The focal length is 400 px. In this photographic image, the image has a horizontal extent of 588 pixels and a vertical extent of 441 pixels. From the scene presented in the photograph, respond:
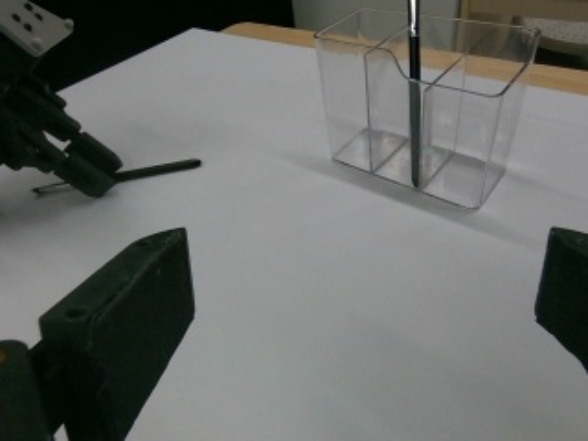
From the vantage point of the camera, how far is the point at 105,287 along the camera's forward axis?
0.071m

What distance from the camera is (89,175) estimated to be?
0.334 metres

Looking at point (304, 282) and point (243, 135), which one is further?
point (243, 135)

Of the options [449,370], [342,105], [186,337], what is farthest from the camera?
[342,105]

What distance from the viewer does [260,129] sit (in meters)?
0.387

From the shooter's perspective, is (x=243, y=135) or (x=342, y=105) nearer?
(x=342, y=105)

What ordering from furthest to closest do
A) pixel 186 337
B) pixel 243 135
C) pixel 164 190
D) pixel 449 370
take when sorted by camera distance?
pixel 243 135 > pixel 164 190 > pixel 186 337 > pixel 449 370

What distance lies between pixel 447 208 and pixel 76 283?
0.845 feet

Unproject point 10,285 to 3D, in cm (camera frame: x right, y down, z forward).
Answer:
(-19.4, 4.5, 29.1)

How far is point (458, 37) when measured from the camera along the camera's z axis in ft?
0.835

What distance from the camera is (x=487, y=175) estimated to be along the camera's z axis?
0.801 ft

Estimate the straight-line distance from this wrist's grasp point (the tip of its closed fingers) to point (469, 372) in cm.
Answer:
12.2

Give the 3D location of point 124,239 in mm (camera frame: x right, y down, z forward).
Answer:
(-124, 14, 305)

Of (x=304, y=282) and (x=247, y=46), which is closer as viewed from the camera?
(x=304, y=282)

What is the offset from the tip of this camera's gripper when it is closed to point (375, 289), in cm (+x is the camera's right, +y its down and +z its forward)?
(3.0, 3.4, 12.2)

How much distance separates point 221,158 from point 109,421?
31.0cm

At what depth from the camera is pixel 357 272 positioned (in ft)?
0.801

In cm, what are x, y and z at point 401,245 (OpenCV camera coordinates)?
(7.0, 1.6, 25.3)

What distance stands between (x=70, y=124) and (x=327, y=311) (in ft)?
0.870

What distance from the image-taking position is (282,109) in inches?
16.15

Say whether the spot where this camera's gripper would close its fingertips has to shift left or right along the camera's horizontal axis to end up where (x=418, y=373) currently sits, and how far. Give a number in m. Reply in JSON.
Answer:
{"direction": "right", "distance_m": 0.043}

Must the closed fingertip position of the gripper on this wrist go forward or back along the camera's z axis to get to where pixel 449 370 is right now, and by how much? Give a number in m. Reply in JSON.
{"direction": "forward", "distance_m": 0.079}

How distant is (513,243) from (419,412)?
12.3cm

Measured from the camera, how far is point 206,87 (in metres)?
0.478

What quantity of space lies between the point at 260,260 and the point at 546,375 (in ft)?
0.568

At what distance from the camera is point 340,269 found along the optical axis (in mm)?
248

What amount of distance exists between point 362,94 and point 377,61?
2.8cm
